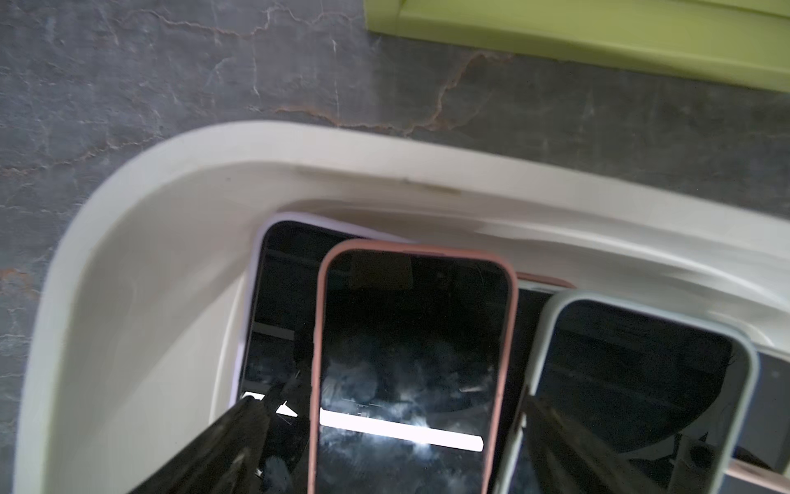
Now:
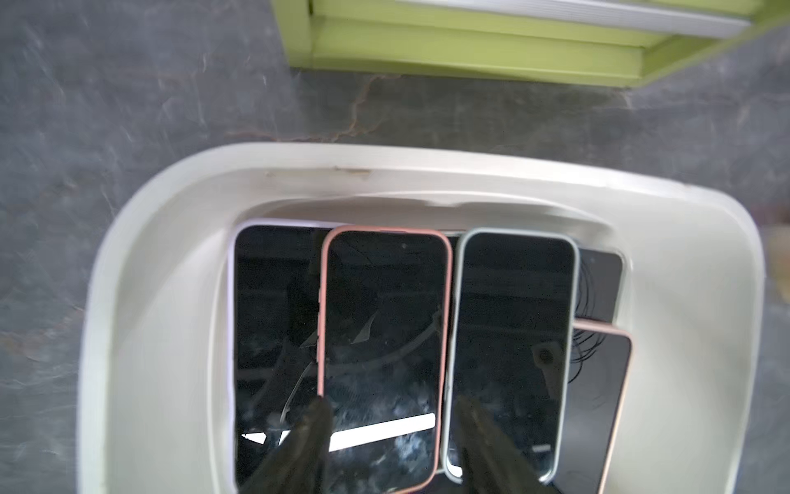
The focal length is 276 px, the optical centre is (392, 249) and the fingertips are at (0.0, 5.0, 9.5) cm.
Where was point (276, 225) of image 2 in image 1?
[317, 225]
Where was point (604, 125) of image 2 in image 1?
out of view
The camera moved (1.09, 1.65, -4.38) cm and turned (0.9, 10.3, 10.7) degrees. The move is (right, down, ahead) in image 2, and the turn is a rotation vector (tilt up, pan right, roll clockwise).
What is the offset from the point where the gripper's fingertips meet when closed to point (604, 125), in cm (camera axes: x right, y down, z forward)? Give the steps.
Same point in image 1: out of view, so can't triangulate
Depth by eye: about 22.7 cm
Right of the camera: about 17.5 cm
Down from the camera: about -9.6 cm
Offset = (right, down, depth) - fingertips = (17.5, -9.6, 22.7) - (0.0, 5.0, 9.5) = (17.5, -14.6, 13.2) cm
Between the fingers? no
